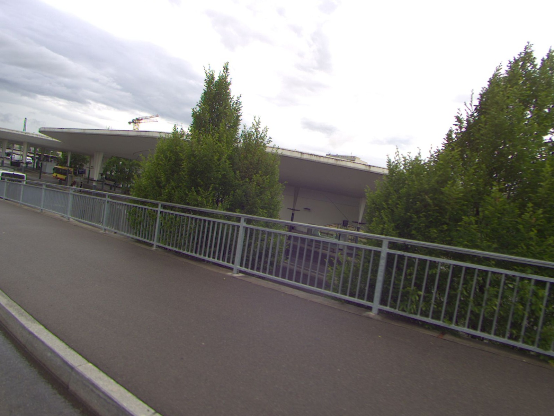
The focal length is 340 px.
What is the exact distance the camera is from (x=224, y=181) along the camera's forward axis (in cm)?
704

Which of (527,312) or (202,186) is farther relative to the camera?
(202,186)

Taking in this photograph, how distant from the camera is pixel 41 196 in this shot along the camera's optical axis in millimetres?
12503

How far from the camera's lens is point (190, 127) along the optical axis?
25.8ft

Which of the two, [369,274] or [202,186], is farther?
[202,186]

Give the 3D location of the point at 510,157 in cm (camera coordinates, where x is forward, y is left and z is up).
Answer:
(409, -289, 59)

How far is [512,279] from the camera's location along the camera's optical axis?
374cm

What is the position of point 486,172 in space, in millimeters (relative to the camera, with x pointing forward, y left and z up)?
(4235, -2674, 436)

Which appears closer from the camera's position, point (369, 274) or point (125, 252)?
point (369, 274)

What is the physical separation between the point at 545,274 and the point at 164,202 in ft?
21.4

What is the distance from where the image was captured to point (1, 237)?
748 centimetres

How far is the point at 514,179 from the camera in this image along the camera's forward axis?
413 centimetres

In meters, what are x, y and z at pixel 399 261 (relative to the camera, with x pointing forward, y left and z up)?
(4.41, -1.61, -0.68)

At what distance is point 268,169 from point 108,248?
12.1ft

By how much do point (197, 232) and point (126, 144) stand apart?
17755 mm

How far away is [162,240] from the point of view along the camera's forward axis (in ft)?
24.1

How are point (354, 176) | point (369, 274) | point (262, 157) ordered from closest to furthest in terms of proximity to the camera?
1. point (369, 274)
2. point (262, 157)
3. point (354, 176)

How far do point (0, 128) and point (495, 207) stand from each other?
54269 mm

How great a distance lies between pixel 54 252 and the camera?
6.37 meters

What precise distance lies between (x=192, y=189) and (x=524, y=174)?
560cm

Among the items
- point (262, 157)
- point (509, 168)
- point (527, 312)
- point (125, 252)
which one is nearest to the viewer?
point (527, 312)

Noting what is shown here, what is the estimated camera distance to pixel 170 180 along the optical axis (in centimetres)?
741

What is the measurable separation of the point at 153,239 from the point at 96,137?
61.5ft
